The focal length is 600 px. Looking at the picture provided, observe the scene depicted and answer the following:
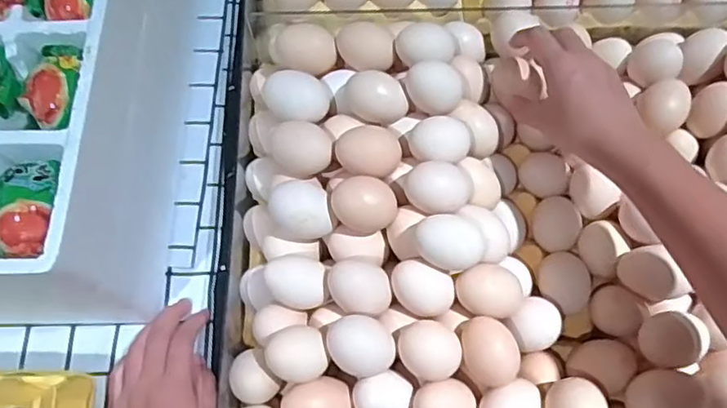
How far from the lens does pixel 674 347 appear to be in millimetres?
437

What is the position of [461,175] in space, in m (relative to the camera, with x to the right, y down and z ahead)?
(0.078, -0.023, 0.476)

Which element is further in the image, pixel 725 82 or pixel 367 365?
pixel 725 82

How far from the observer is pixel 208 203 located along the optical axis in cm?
54.2

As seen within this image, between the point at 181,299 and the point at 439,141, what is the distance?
0.258 meters

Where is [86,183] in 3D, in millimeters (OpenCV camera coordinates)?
(-174, -13, 376)

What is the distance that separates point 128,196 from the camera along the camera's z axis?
1.478 feet

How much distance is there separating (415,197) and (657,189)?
0.168 metres

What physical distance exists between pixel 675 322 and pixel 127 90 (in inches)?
17.34

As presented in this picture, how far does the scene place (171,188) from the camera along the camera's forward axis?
54.0cm

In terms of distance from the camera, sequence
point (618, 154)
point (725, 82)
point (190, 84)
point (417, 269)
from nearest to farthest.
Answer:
1. point (618, 154)
2. point (417, 269)
3. point (725, 82)
4. point (190, 84)

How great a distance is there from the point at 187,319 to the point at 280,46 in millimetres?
240

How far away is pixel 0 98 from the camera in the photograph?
397 mm

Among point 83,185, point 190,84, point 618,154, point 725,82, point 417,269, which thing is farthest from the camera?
point 190,84

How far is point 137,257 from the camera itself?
0.469 metres

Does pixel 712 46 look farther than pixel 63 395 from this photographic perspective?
Yes

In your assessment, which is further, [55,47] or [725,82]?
[725,82]

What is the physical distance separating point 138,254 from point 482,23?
0.382 m

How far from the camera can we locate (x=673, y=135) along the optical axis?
0.543 metres

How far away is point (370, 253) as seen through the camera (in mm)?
477

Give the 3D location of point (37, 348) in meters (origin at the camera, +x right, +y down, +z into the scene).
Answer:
(-0.272, 0.121, 0.499)

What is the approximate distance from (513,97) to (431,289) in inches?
7.33

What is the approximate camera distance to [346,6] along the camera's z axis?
1.941 ft
